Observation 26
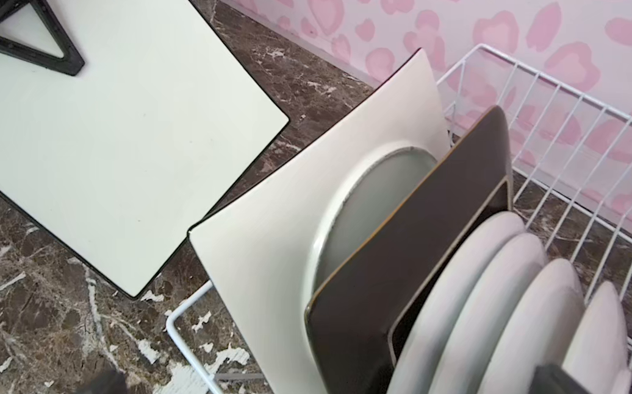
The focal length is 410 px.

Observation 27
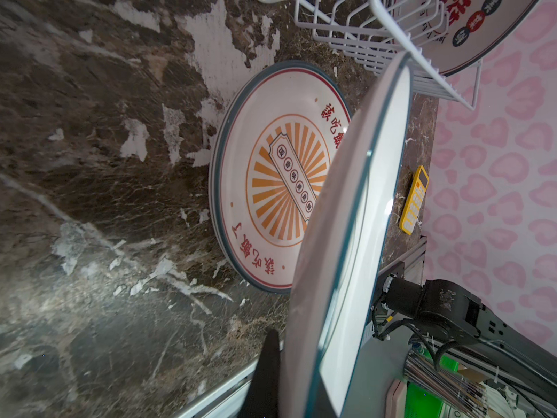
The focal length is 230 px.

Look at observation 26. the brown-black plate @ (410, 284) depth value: 22 cm
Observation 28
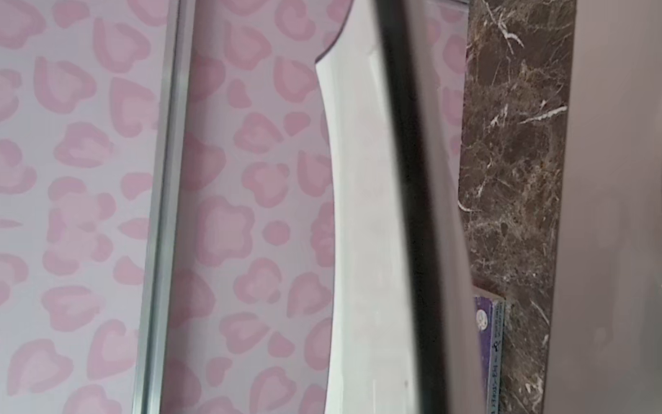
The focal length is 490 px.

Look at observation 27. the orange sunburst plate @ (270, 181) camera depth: 22 cm
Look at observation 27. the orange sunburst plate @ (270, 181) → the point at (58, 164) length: 14 cm
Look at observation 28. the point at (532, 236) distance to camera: 52 cm
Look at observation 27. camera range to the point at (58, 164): 13 cm
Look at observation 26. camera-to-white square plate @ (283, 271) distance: 23 cm
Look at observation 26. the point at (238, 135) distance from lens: 41 cm
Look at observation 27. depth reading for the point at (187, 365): 20 cm
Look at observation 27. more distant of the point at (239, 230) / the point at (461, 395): The point at (461, 395)
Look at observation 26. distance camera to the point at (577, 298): 24 cm
